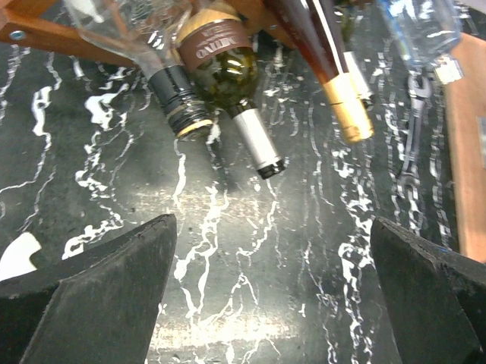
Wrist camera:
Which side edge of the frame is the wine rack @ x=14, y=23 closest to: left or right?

left

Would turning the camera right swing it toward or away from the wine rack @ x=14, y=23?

away from

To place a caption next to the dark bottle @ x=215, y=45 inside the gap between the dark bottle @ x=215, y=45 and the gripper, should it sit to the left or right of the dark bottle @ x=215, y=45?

right

